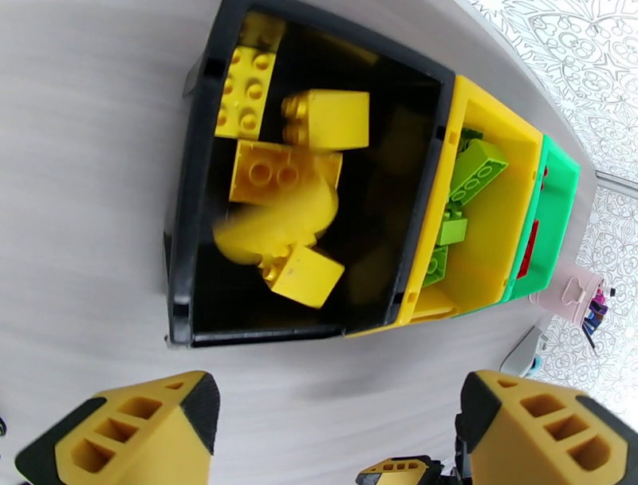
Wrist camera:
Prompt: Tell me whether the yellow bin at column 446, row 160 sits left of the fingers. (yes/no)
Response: No.

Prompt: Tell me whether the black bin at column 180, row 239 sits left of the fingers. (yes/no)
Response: Yes.

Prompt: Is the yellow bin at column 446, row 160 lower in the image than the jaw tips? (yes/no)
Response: No.

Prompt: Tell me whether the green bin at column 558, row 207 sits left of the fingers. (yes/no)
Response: No.

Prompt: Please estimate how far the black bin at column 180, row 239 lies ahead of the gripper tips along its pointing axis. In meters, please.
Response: About 0.039 meters.

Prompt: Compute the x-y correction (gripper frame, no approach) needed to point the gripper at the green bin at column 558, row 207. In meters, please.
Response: 0.244 meters right, then 0.024 meters down.

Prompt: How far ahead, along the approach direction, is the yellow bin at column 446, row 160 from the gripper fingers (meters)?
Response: About 0.101 meters.

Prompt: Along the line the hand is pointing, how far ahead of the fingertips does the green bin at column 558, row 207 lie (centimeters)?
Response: About 21.6 centimeters.

